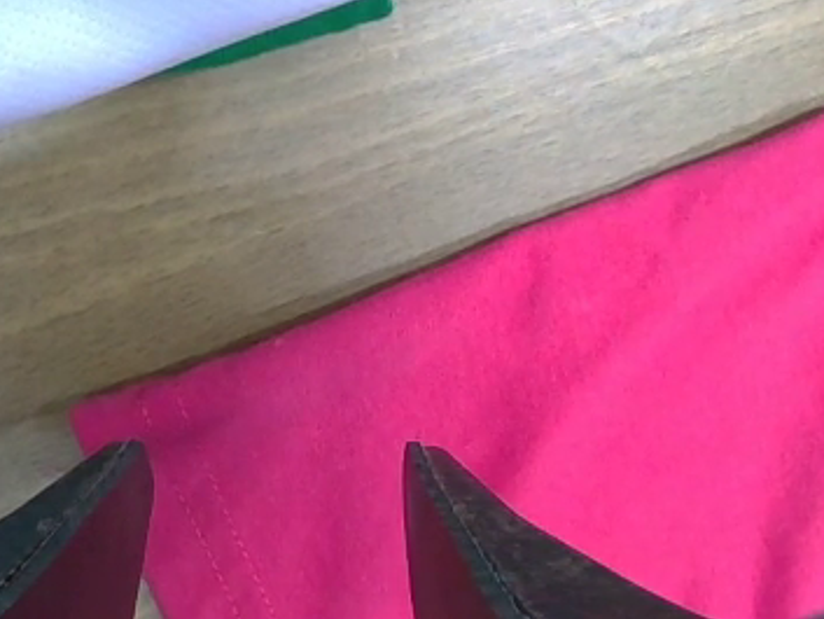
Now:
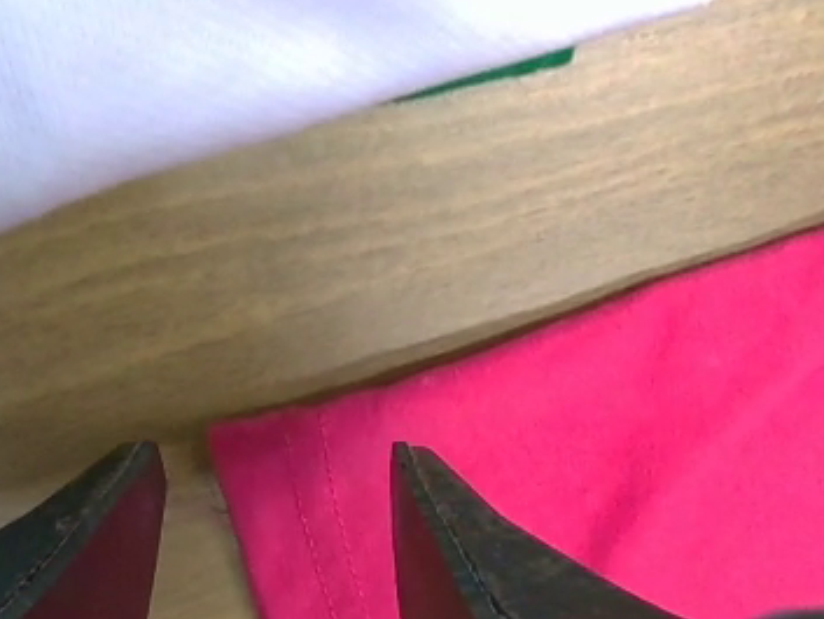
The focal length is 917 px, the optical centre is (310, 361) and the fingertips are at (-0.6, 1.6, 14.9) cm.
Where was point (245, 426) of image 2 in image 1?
[104, 401]
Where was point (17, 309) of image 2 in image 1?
out of view
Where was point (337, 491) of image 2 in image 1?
[207, 457]
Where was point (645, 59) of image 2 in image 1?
[487, 5]
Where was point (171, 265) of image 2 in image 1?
[19, 242]
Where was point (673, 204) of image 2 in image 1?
[533, 149]
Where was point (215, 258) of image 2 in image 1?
[63, 232]
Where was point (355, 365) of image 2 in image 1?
[216, 330]
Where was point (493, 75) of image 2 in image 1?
[289, 35]
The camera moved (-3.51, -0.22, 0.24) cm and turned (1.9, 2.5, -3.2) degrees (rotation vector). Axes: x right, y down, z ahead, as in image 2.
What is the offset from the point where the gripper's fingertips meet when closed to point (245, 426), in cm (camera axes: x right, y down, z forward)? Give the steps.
Same point in image 1: (104, 401)
Lens distortion: small
With the camera's turn undone = (104, 401) rotated by (-1.9, -2.5, 3.2) degrees = (58, 419)
Shift in x = 58 - 245 = -187 px
Pixels from centre = 58 - 310 = -252 px
Depth = (focal length * move right - pixels from centre * move ahead) / shift = (917 * (-3.51) - (-252) * 0.24) / (-187) = (-3218.67 - (-60.48)) / (-187) = -3158.19 / (-187) = 16.9 cm
Right of the camera = (x - centre x) * depth / focal length = (245 - 310) * 16.9 / 917 = -1.2 cm
Down from the camera = (y - centre y) * depth / focal length = (426 - 361) * 16.9 / 917 = 1.2 cm
From the fingertips = (right, down, depth) - fingertips = (-1.2, 1.2, 16.9) - (-0.6, 1.6, 14.9) = (-0.6, -0.4, 2.0) cm
Between the fingers? no
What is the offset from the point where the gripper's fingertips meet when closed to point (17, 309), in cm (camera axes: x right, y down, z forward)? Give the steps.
Same point in image 1: out of view, so can't triangulate
Depth ~ 16.0 cm
Right of the camera = (x - centre x) * depth / focal length = (17 - 310) * 16.0 / 917 = -5.1 cm
Down from the camera = (y - centre y) * depth / focal length = (309 - 361) * 16.0 / 917 = -0.9 cm
From the fingertips = (right, down, depth) - fingertips = (-5.1, -0.9, 16.0) - (-0.6, 1.6, 14.9) = (-4.5, -2.5, 1.1) cm
Between the fingers? no
